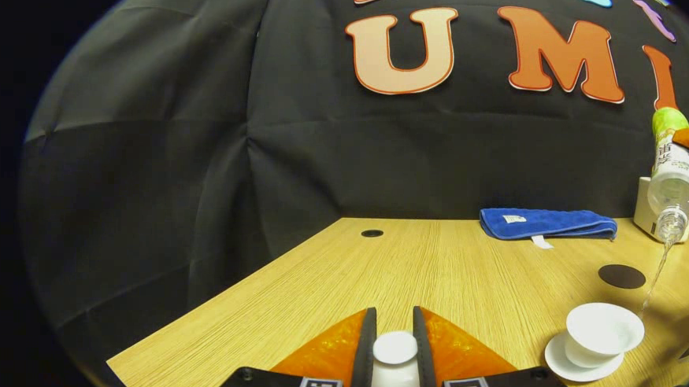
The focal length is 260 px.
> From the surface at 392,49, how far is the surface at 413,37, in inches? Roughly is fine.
About 3 in.
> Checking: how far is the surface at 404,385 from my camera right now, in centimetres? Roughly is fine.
It's 7 cm away.
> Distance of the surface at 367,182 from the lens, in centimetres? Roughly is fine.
74 cm from the camera.
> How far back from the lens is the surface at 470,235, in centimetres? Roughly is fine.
Estimated at 54 cm.
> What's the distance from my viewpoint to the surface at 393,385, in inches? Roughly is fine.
3 in.
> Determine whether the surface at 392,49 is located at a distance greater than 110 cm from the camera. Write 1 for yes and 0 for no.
0
